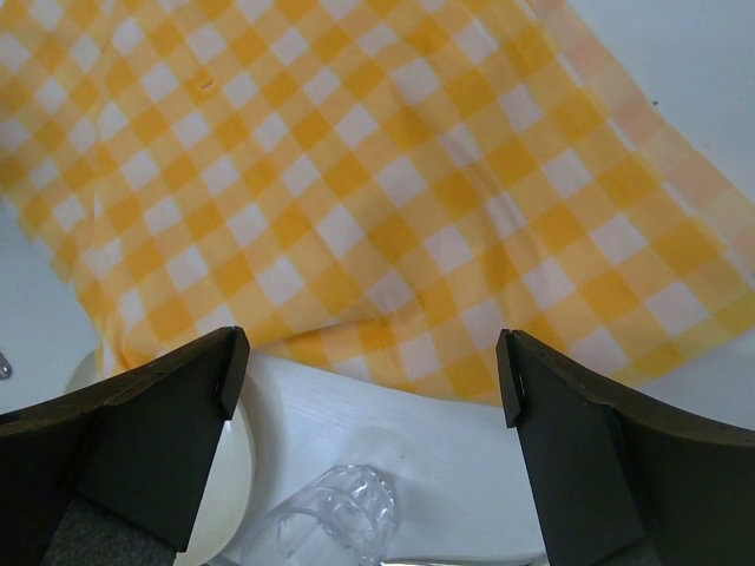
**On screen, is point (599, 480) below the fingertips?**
yes

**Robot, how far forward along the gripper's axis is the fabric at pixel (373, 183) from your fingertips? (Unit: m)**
0.153

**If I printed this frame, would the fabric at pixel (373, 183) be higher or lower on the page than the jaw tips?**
higher

